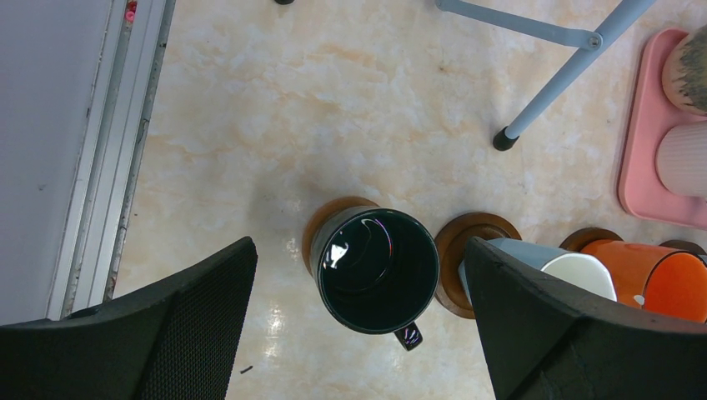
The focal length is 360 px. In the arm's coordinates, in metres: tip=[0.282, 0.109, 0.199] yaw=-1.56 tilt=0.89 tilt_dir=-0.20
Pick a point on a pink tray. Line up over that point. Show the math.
Pink tray: at (649, 202)
Where the gripper would land: (310, 219)
Gap right in the image: about 0.403 m
Gap up in the image: about 0.015 m
Image right, in the arm's axes = (cos(yaw), sin(yaw)) = (cos(-1.56), sin(-1.56)) = (0.011, -1.000)
Image up, in the arm's axes = (-sin(yaw), cos(yaw)) = (1.000, 0.011)
Move = gap right * image right + gap up * image up = 0.403 * (0.011, -1.000) + 0.015 * (1.000, 0.011) = (0.019, -0.403) m
Goal = tip + move = (0.282, 0.109) + (0.019, -0.403) = (0.301, -0.294) m
Length of the move = sqrt(0.019^2 + (-0.403)^2) = 0.403 m
Lined up to begin with (within 0.02 m)? 0.403 >= 0.02, so no
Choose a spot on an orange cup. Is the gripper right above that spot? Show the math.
Orange cup: at (641, 275)
Where the gripper would land: (310, 219)
Gap right in the image: about 0.283 m
Gap up in the image: about -0.049 m
Image right, in the arm's axes = (cos(yaw), sin(yaw)) = (cos(-1.56), sin(-1.56)) = (0.011, -1.000)
Image up, in the arm's axes = (-sin(yaw), cos(yaw)) = (1.000, 0.011)
Move = gap right * image right + gap up * image up = 0.283 * (0.011, -1.000) + (-0.049) * (1.000, 0.011) = (-0.046, -0.284) m
Goal = tip + move = (0.282, 0.109) + (-0.046, -0.284) = (0.236, -0.175) m
Length of the move = sqrt((-0.046)^2 + (-0.284)^2) = 0.288 m
Lined up (within 0.02 m)? 0.288 >= 0.02, so no
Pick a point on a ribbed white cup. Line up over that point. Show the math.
Ribbed white cup: at (681, 158)
Where the gripper would land: (310, 219)
Gap right in the image: about 0.403 m
Gap up in the image: about 0.064 m
Image right, in the arm's axes = (cos(yaw), sin(yaw)) = (cos(-1.56), sin(-1.56)) = (0.011, -1.000)
Image up, in the arm's axes = (-sin(yaw), cos(yaw)) = (1.000, 0.011)
Move = gap right * image right + gap up * image up = 0.403 * (0.011, -1.000) + 0.064 * (1.000, 0.011) = (0.068, -0.402) m
Goal = tip + move = (0.282, 0.109) + (0.068, -0.402) = (0.350, -0.293) m
Length of the move = sqrt(0.068^2 + (-0.402)^2) = 0.408 m
Lined up to begin with (within 0.02 m)? 0.408 >= 0.02, so no
